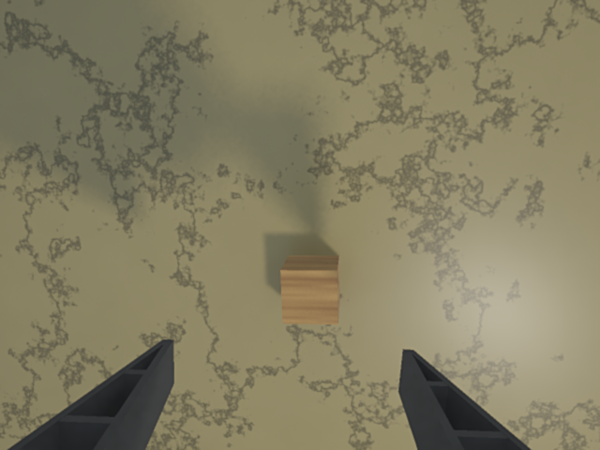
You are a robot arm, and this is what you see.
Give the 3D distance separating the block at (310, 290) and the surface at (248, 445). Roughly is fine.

122 mm

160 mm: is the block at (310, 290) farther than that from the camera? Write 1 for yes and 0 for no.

1

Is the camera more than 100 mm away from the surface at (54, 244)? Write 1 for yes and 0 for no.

1

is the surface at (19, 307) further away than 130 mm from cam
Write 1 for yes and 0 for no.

1

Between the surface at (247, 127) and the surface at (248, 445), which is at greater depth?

the surface at (248, 445)

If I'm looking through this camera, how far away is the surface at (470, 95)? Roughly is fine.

223 mm or so.

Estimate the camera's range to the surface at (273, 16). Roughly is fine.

The surface at (273, 16) sits about 227 mm away.

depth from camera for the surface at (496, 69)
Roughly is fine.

219 mm, roughly.

